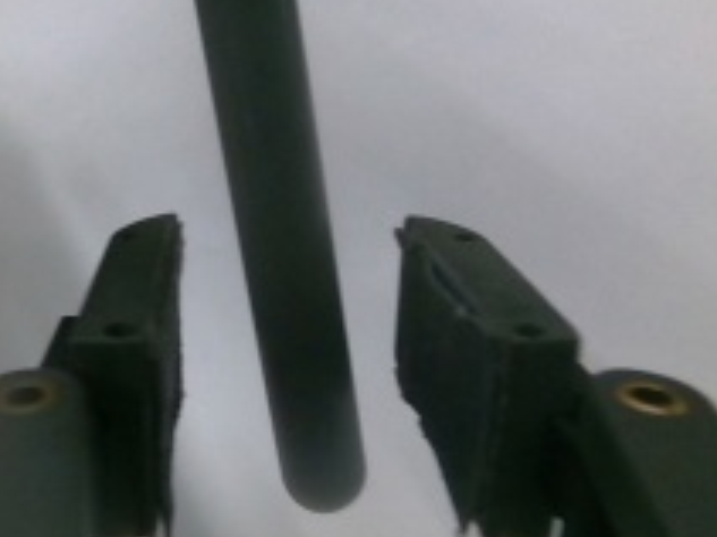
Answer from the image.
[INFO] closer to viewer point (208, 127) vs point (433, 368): point (433, 368)
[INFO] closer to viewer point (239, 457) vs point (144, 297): point (144, 297)
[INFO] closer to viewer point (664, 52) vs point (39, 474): point (39, 474)
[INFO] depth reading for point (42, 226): 0.245 m
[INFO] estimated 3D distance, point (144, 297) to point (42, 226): 0.187 m
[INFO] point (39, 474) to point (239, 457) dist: 0.129 m
